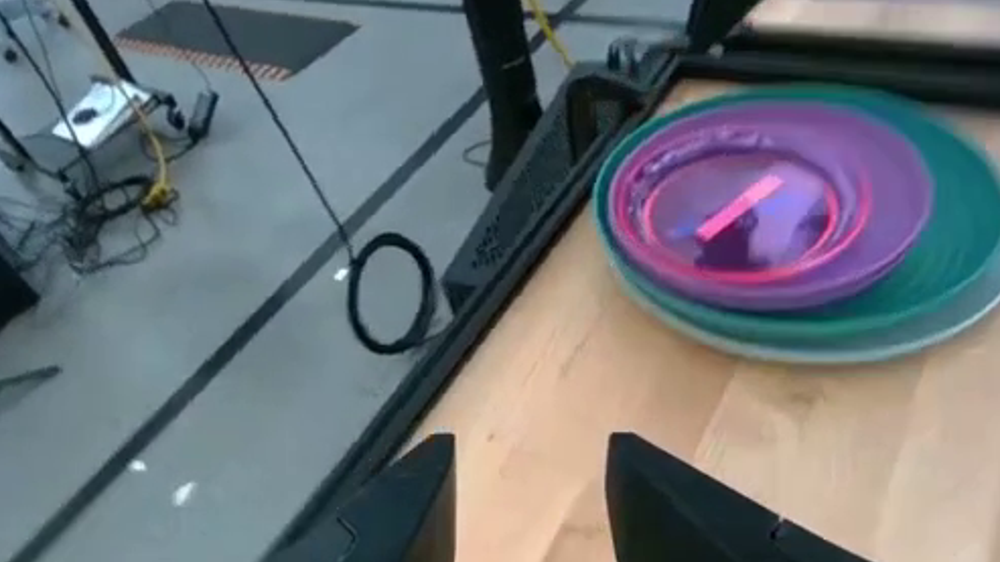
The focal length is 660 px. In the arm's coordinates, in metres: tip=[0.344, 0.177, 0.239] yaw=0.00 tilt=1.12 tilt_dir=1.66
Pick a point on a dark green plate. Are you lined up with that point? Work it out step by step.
Dark green plate: pixel (946, 260)
Where the gripper would land if lowered straight down: below the image
Offset right in the image ≈ 0.234 m
Offset up in the image ≈ 0.243 m
Image right, in the arm's axes = (cos(yaw), sin(yaw)) = (cos(0.00), sin(0.00)) = (1.000, 0.000)
Image up, in the arm's axes = (-sin(yaw), cos(yaw)) = (0.000, 1.000)
Move = offset right × image right + offset up × image up = 0.234 × (1.000, 0.000) + 0.243 × (0.000, 1.000) = (0.234, 0.243) m
Target = tip + move = (0.344, 0.177) + (0.234, 0.243) = (0.578, 0.420) m
Length of the move = √(0.234² + 0.243²) = 0.337 m
Lined up (within 0.02 m)? 0.337 ≥ 0.02, so no
